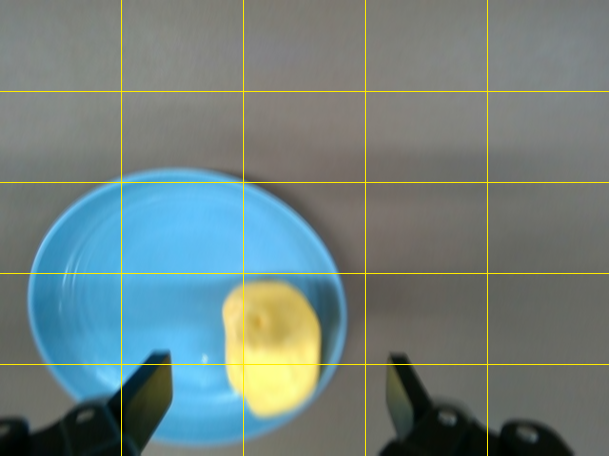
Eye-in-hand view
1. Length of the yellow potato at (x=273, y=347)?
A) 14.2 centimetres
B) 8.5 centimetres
B
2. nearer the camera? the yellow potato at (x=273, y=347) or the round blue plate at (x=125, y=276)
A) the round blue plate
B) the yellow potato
B
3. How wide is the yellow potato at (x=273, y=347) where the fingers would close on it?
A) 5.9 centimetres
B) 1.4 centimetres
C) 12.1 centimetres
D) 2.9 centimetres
A
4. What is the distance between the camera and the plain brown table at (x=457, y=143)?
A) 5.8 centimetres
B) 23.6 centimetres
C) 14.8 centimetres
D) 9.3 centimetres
B
